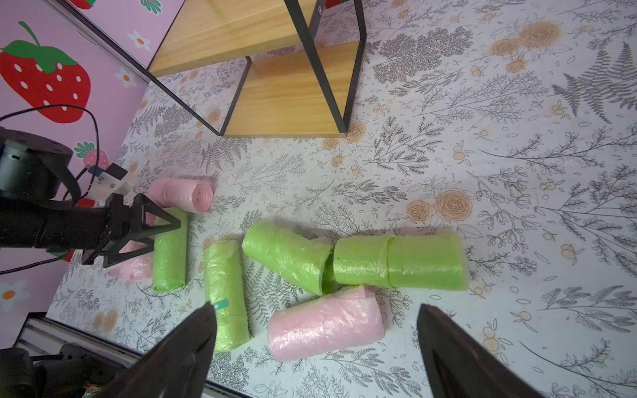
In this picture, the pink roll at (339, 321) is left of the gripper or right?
Right
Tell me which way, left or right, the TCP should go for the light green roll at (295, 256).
Left
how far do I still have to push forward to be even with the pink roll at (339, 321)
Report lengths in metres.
0.100m
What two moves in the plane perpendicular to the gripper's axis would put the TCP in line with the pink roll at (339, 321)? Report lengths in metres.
0.027m right and 0.138m down
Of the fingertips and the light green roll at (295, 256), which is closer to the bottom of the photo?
The fingertips
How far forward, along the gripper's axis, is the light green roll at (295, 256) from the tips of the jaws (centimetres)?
15.9cm
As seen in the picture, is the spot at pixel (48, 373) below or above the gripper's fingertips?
Below
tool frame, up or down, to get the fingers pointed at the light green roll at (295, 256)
Down
